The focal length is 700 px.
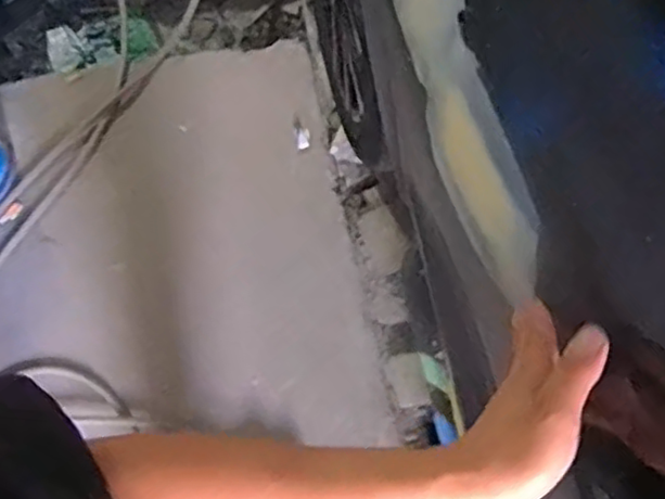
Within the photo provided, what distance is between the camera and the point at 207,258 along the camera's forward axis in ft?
4.940

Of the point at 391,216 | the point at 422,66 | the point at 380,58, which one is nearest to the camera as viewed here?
the point at 422,66

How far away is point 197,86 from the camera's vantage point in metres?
1.575

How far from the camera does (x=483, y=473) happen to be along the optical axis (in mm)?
366

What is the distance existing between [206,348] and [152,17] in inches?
37.98

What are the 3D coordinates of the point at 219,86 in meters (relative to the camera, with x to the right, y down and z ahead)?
(-0.251, -0.362, 1.569)

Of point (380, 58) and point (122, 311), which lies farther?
point (122, 311)

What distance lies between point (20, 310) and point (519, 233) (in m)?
1.230

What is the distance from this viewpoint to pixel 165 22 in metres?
1.894

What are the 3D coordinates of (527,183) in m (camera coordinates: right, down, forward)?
(0.135, -0.045, 0.481)

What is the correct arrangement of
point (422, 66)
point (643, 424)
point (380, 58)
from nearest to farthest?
point (643, 424) < point (422, 66) < point (380, 58)

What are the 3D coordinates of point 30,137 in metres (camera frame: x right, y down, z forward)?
(-0.649, -0.240, 1.513)

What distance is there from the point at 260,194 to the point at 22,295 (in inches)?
21.23

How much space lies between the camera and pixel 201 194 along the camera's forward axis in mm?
1531

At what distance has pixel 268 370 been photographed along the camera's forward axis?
141.0 cm

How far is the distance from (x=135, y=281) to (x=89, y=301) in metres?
0.101

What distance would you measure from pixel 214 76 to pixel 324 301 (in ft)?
1.851

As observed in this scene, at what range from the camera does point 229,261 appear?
1504mm

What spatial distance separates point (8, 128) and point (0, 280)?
32.8 centimetres

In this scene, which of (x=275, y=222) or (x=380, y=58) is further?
(x=275, y=222)

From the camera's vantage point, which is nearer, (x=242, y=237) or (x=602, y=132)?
(x=602, y=132)

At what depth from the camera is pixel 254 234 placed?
1518 millimetres

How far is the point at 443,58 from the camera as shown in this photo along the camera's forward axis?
581 millimetres
